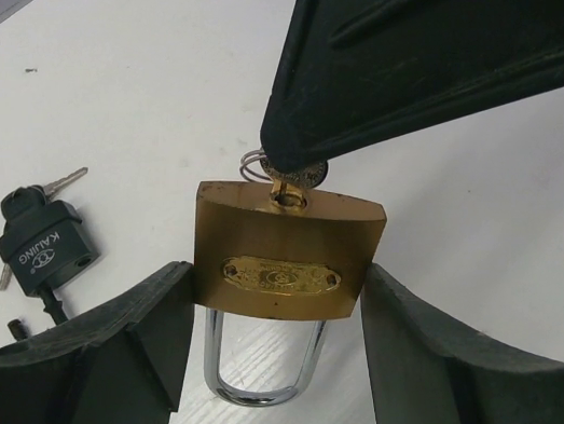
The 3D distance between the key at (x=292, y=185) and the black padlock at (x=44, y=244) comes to 24.2 cm.
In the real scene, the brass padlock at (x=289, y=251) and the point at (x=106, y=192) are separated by 25.0 cm, point to point.
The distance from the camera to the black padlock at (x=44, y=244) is 29.5 cm.
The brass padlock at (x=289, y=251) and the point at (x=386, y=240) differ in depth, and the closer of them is the brass padlock at (x=289, y=251).
